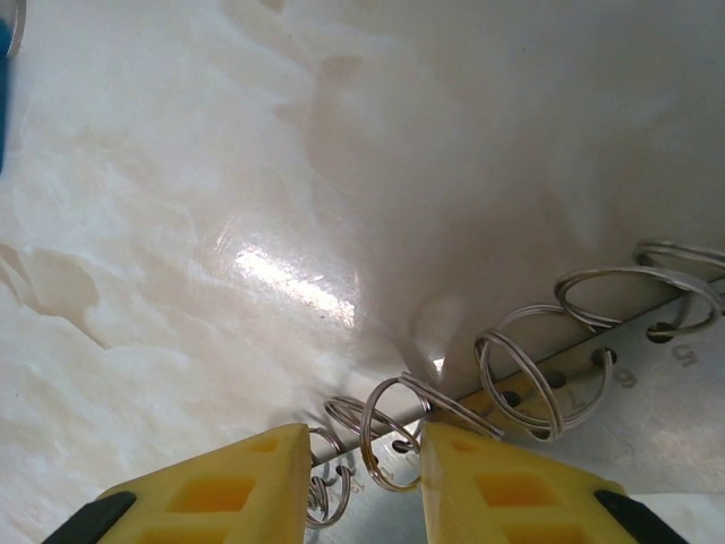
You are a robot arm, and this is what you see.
Distance from camera to the key at [3, 102]: does it exceed 20 cm? -> No.
Distance from camera to pixel [556, 409]: does it exceed 5 cm? -> Yes.
Distance from camera to pixel [138, 132]: does it exceed 20 cm? -> No.
